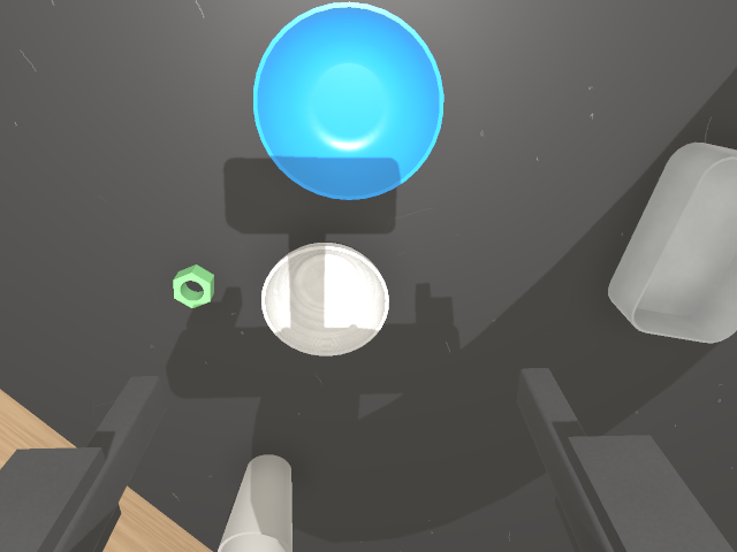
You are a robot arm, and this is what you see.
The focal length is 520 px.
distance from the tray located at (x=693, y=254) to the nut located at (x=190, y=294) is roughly 46.8cm
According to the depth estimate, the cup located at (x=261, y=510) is 51.3cm from the camera.
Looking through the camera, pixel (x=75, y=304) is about 48.9cm away.
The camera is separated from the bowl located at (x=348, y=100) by 41.0cm.
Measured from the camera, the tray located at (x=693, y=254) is 48.6cm away.
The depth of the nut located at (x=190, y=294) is 48.0cm.
